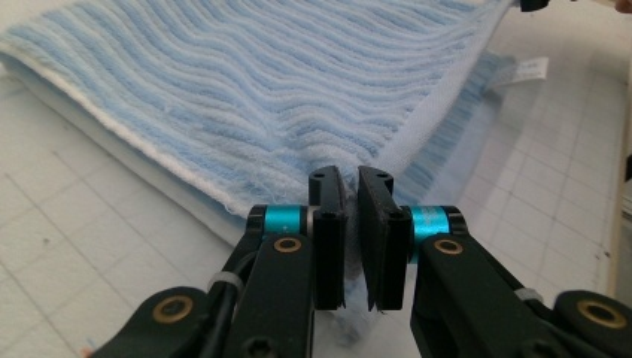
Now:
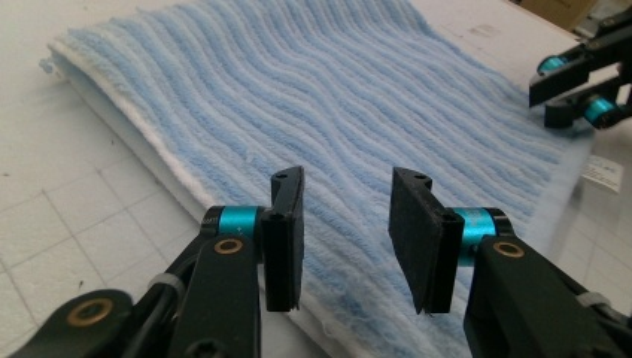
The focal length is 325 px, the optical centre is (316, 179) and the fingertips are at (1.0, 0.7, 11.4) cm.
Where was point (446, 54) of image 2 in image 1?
[367, 2]
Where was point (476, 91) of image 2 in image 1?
[397, 28]
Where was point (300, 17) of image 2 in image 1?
out of view
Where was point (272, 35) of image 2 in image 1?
[194, 5]
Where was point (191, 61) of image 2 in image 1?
[113, 34]
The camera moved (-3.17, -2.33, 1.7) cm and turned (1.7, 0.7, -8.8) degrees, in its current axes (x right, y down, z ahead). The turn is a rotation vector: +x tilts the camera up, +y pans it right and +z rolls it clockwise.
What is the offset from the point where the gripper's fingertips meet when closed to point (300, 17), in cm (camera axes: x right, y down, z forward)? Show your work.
In image 1: out of view, so can't triangulate
Estimated depth ≈ 23.5 cm
Right of the camera = (x − centre x) × depth / focal length = (300 − 316) × 23.5 / 325 = -1.2 cm
Down from the camera = (y − centre y) × depth / focal length = (17 − 179) × 23.5 / 325 = -11.7 cm
From the fingertips = (right, down, depth) − fingertips = (-1.2, -11.7, 23.5) − (1.0, 0.7, 11.4) = (-2.2, -12.4, 12.1) cm
Is that point where the fingertips would close? no
